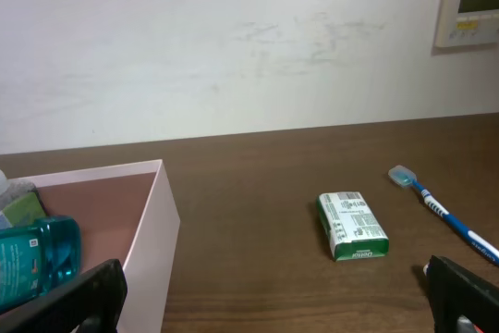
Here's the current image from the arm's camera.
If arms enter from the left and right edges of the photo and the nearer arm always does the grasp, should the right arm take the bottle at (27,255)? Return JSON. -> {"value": "no"}
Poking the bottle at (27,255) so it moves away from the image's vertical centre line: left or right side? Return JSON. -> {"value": "right"}
